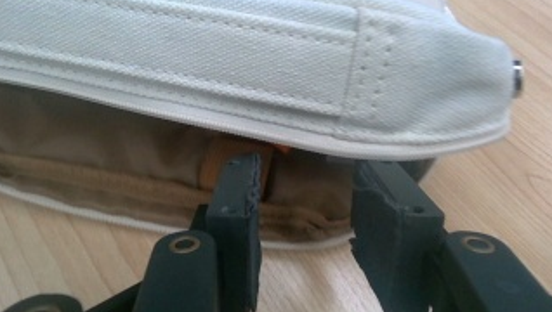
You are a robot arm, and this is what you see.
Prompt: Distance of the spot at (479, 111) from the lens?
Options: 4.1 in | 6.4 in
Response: 4.1 in

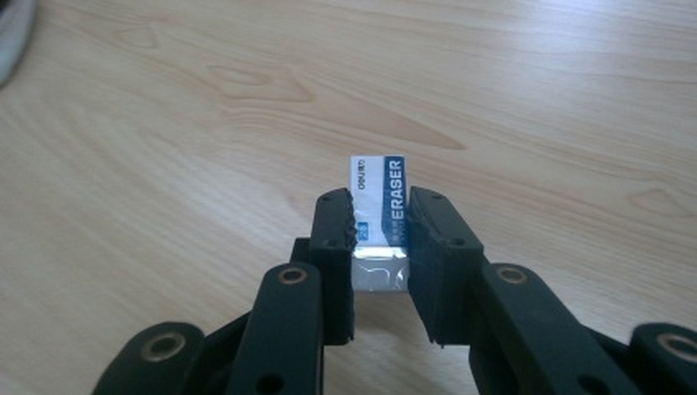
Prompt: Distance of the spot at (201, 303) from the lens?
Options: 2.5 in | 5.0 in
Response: 5.0 in

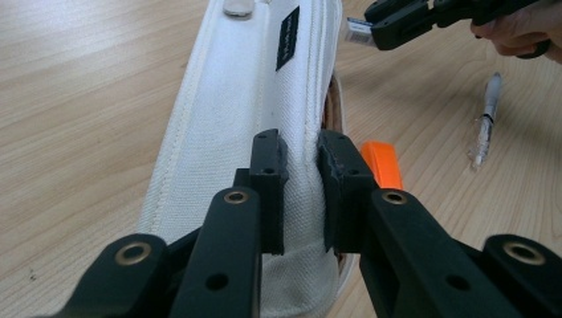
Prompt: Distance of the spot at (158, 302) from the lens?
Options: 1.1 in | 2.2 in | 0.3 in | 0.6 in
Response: 2.2 in

